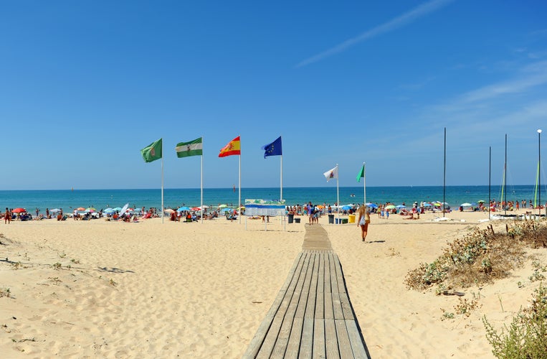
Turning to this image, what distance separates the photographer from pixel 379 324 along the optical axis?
741cm

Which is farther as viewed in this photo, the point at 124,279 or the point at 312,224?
the point at 312,224

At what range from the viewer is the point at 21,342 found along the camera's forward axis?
5.77 metres

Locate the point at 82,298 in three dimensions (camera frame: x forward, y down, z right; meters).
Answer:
(8.22, 2.63, -4.23)

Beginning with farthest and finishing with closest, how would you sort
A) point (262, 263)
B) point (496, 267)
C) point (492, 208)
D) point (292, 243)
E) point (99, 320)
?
point (492, 208)
point (292, 243)
point (262, 263)
point (496, 267)
point (99, 320)

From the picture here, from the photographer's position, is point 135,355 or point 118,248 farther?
point 118,248

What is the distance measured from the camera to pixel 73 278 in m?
9.35

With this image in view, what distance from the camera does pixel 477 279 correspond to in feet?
28.5

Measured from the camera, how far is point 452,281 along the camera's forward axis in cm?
928

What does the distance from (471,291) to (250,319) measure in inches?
194

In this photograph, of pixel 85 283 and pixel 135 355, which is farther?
pixel 85 283

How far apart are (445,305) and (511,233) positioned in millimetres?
4325

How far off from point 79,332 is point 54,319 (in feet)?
2.19

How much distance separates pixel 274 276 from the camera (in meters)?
11.9

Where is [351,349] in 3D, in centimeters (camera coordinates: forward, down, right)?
(563, 258, 119)

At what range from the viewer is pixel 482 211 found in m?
49.2

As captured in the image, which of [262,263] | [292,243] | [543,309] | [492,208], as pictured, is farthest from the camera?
[492,208]

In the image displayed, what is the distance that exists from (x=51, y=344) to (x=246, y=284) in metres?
5.62

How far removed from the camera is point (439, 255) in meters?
13.0

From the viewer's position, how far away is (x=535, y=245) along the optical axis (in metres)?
9.50

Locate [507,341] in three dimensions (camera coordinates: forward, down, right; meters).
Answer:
(4.86, 2.12, 3.06)

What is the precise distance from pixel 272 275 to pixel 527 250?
710cm

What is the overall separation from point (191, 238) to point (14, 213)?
3444 centimetres
